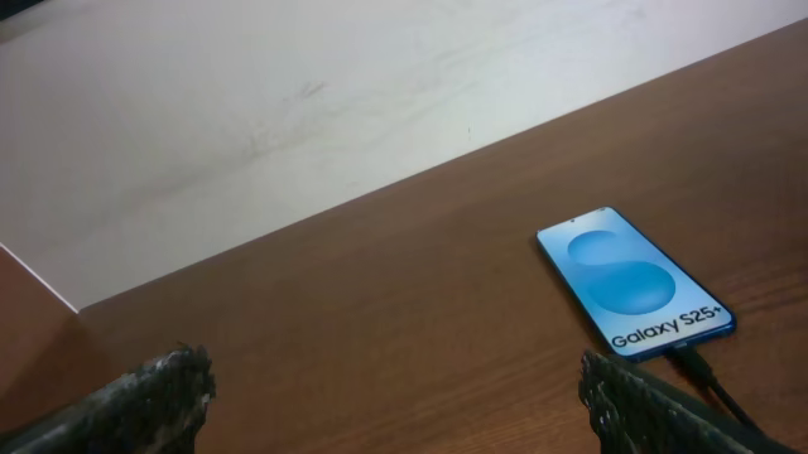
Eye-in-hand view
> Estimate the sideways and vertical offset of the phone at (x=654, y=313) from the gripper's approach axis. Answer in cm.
16.8 cm right / 9.9 cm down.
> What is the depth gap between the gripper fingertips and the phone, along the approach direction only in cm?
About 14.9 cm.
